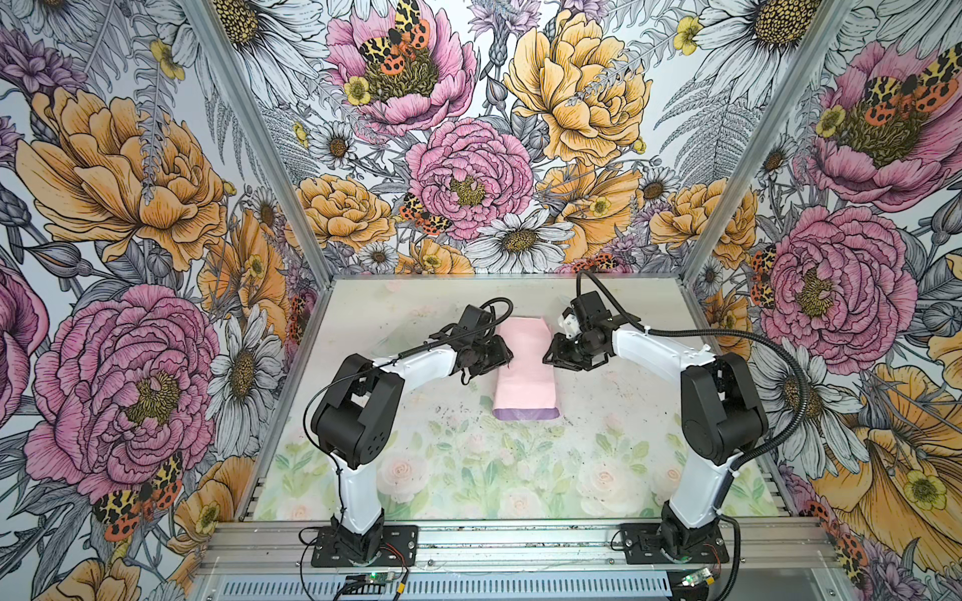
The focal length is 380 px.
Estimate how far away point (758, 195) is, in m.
0.97
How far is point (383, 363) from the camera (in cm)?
55.1
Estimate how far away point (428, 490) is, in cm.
82.4
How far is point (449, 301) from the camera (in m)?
1.19
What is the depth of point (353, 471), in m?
0.53
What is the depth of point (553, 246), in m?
1.21
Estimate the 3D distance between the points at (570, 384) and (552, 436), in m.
0.15
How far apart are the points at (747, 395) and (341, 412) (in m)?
0.55
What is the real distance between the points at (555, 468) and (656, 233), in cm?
76.4
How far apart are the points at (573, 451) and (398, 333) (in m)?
0.57
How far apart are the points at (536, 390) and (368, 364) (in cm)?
46.7
